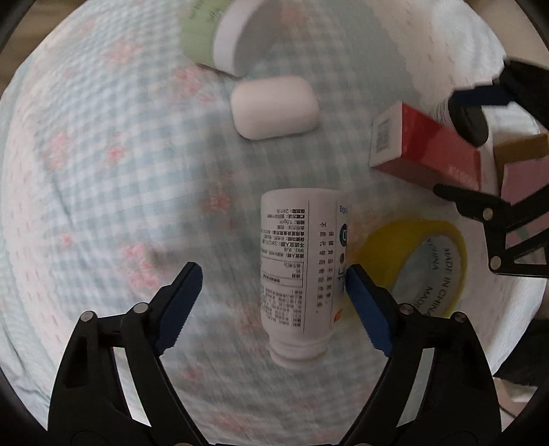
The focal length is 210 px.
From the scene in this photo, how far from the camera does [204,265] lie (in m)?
0.14

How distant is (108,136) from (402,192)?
0.818 feet

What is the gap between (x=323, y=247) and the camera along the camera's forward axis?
98 mm

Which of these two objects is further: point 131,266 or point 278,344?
point 131,266

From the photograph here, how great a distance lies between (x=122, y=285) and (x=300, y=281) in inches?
5.72

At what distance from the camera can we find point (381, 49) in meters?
0.14

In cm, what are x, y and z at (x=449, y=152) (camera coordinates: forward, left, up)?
(10.9, -12.7, 4.3)

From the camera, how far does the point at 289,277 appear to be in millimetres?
99

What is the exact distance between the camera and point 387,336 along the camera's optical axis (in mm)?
61

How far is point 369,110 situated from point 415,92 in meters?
0.07

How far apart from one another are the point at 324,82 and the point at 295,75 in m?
0.02

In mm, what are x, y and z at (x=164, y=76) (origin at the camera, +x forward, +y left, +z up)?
(133, 92, 113)

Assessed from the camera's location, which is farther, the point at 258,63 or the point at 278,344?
the point at 258,63

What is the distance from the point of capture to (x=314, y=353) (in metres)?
0.10

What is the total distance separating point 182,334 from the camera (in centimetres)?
13.7

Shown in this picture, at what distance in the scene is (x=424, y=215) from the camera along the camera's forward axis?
0.15 meters

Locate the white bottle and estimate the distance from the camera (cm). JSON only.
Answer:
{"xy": [296, 271], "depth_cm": 9.8}

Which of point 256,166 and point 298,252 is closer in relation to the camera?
point 298,252

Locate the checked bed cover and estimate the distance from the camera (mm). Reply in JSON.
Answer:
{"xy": [103, 143], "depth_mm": 130}
